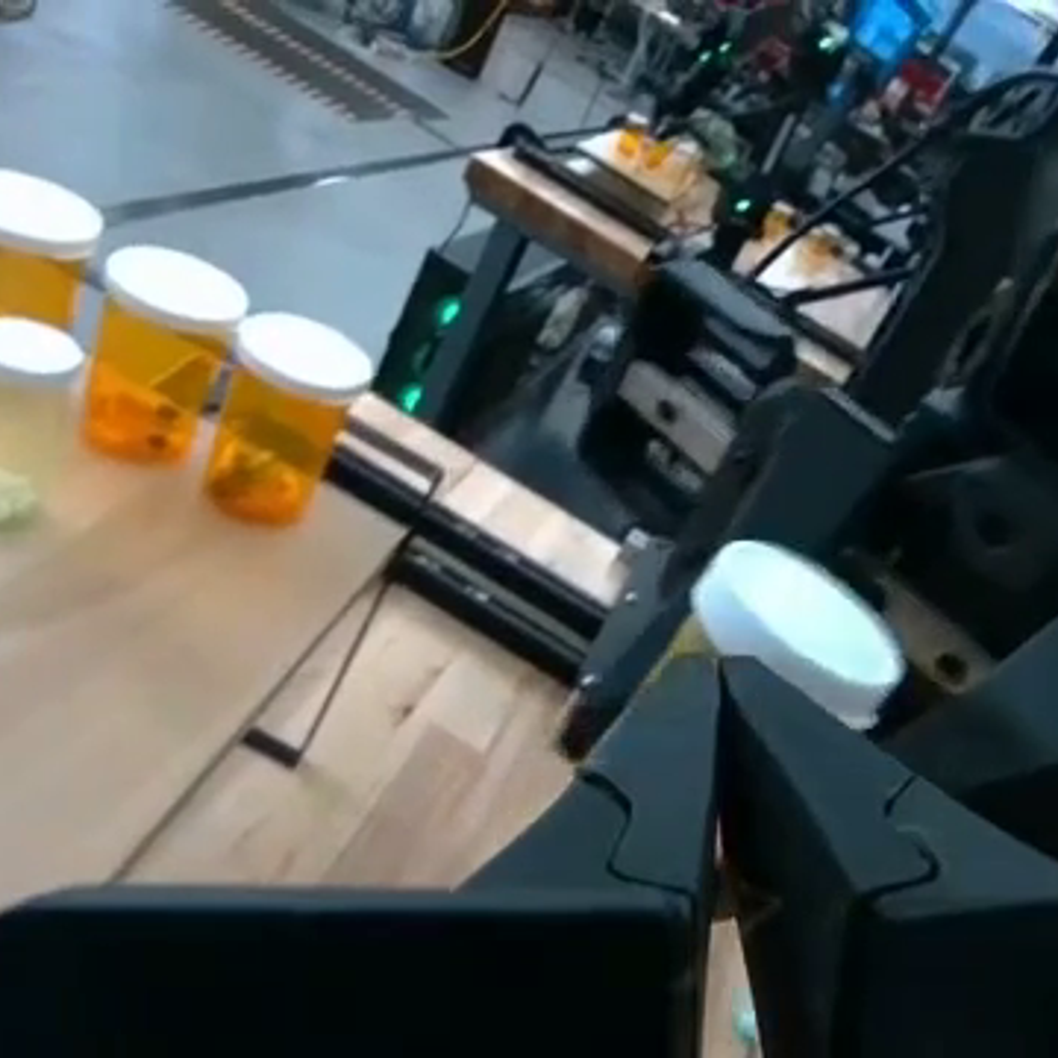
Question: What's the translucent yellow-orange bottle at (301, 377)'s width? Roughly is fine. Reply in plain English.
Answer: Measured across, the translucent yellow-orange bottle at (301, 377) comes to 4 cm.

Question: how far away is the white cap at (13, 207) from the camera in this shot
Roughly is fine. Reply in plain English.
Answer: Along the camera's viewing axis, the white cap at (13, 207) is 30 cm out.

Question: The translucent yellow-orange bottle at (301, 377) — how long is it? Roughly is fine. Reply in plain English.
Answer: Taking its longest dimension, the translucent yellow-orange bottle at (301, 377) measures about 7 cm.

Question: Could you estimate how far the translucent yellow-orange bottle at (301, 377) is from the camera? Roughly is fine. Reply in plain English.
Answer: The translucent yellow-orange bottle at (301, 377) lies at roughly 31 cm from the camera.

